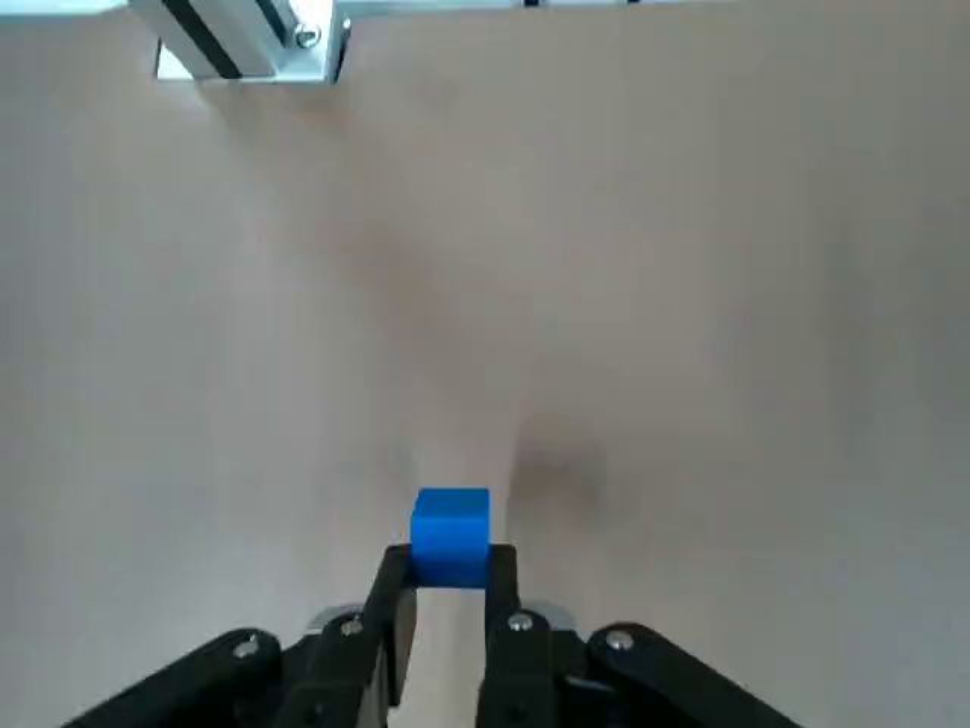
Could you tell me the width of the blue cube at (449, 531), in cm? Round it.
Roughly 2 cm.
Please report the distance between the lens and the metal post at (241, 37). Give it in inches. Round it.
9 in from the camera.
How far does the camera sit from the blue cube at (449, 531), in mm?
Around 147 mm.
